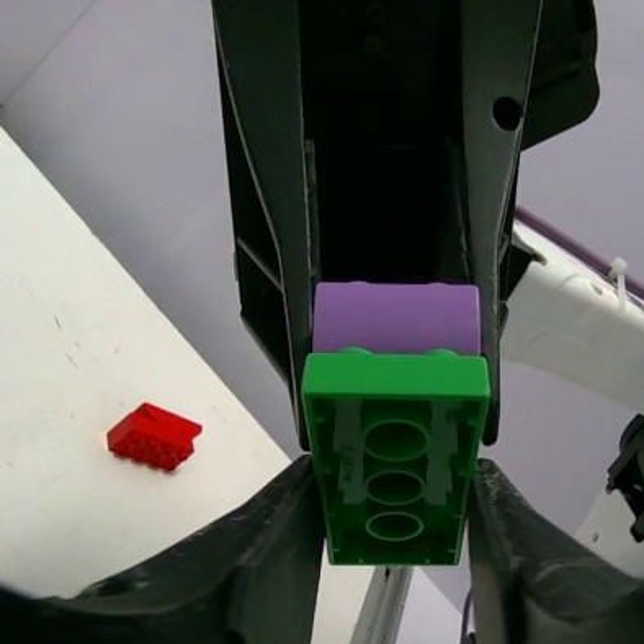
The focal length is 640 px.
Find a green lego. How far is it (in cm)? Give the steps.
Location: (396, 420)
Opposite edges: (313, 455), (476, 458)
Apparent span = sqrt((476 - 313)^2 + (458 - 455)^2) = 163 px
Real span ≈ 3.1 cm
Depth = focal length * real span / apparent span = 640 * 3.1 / 163 = 12.2 cm
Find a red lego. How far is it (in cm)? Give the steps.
Location: (154, 437)
Opposite edges: (119, 423), (191, 453)
Apparent span = sqrt((191 - 119)^2 + (453 - 423)^2) = 78 px
Real span ≈ 6.5 cm
Depth = focal length * real span / apparent span = 640 * 6.5 / 78 = 53.3 cm
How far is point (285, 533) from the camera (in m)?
0.10
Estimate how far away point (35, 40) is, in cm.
69.8
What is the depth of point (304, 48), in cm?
16.5
